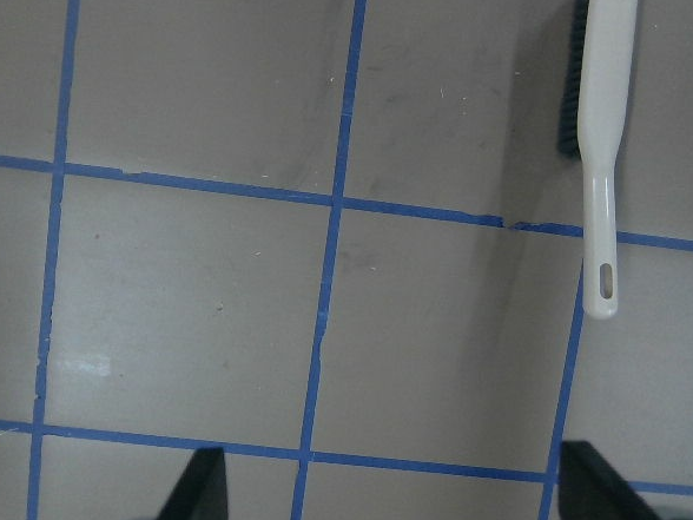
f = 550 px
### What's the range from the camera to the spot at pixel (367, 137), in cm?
48.6 cm.

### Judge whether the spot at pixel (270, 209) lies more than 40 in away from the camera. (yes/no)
No.

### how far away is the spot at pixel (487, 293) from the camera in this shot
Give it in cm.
50.6 cm.

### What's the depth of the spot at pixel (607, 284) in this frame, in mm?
430 mm.

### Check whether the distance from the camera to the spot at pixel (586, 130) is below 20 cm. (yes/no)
No.

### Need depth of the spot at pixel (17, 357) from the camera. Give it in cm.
49.1 cm.

